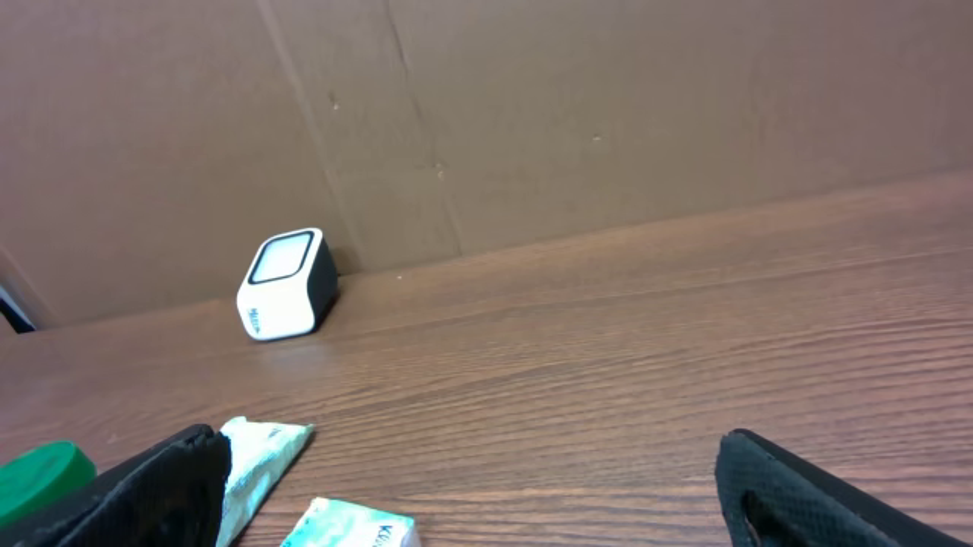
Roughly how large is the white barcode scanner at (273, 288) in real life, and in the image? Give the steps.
Real span ≈ 11.8 cm
Endpoints: (238, 296), (336, 274)
Span in pixels = √((336 - 238)² + (296 - 274)²) = 100 px
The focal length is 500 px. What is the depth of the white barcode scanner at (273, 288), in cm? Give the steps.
Depth = focal length · real span / span in pixels = 500 · 11.8 / 100 = 59.0 cm
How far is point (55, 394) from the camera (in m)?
0.60
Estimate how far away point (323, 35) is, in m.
0.56
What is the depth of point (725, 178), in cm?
56.4
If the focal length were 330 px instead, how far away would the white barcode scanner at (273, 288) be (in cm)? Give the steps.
Depth = focal length · real span / span in pixels = 330 · 11.8 / 100 = 38.9 cm
